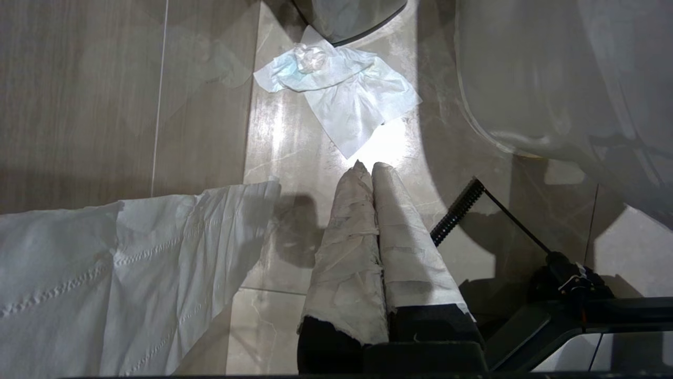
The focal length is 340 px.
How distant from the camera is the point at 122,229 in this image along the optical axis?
0.411ft

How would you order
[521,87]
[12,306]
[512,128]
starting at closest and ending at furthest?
[12,306] → [521,87] → [512,128]

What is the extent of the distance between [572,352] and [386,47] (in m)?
0.504

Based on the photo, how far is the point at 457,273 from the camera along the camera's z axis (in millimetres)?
603

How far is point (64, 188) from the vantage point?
0.226 meters

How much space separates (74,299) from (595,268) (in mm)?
750

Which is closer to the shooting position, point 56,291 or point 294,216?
point 56,291

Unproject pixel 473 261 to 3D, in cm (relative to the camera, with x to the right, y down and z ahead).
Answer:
(25.2, 12.4, 60.0)

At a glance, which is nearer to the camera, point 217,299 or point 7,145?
point 7,145

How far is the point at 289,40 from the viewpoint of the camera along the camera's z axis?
0.583 metres

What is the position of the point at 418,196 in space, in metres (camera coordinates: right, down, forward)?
(0.150, 0.007, 0.597)

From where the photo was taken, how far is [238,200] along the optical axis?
10.25 inches

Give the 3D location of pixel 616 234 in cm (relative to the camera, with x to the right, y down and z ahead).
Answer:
(51.2, 7.7, 59.5)

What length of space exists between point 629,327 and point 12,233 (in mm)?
488

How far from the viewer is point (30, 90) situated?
194mm

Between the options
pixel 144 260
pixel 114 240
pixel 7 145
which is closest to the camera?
pixel 114 240

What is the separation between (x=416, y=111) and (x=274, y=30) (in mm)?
284

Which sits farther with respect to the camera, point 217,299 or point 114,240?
point 217,299

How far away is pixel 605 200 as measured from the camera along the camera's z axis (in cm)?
59.3

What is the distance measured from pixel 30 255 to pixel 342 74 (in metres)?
0.539

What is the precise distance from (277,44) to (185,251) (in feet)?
1.626

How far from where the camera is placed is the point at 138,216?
0.439 feet

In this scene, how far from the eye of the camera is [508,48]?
1.383 feet
